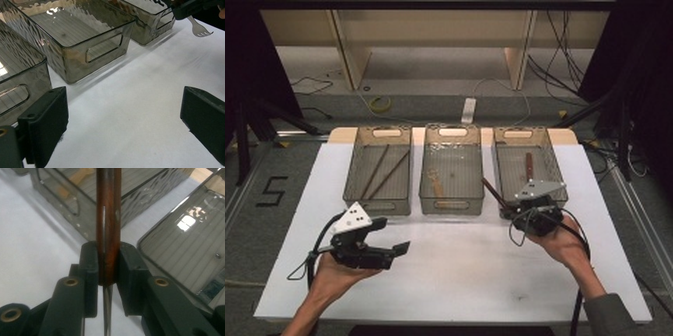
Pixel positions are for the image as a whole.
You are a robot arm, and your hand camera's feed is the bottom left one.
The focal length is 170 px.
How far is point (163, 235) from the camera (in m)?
0.242
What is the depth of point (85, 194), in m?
0.165
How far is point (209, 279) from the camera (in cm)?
21.4
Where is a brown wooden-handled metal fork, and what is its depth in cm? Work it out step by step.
Position in the image: (107, 208)
Edges: (96, 243), (119, 243)
Size in the image = 119 - 96 = 23 px
Physical size ≈ 1.2 cm
Depth = focal length * physical size / size in the image = 170 * 1.2 / 23 = 8.9 cm
